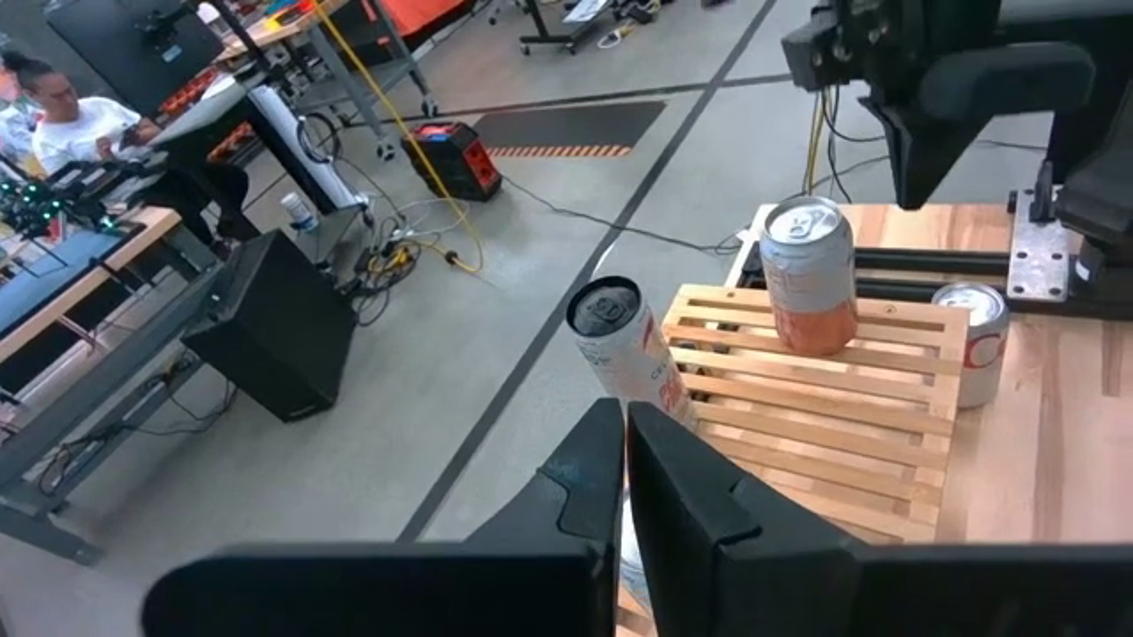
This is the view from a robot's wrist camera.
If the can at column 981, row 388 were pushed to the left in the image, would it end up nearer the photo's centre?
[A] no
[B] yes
[B] yes
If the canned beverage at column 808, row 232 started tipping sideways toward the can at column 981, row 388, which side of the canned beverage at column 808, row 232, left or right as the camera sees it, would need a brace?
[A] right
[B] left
[A] right
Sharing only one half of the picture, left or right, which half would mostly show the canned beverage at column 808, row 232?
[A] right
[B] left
[A] right
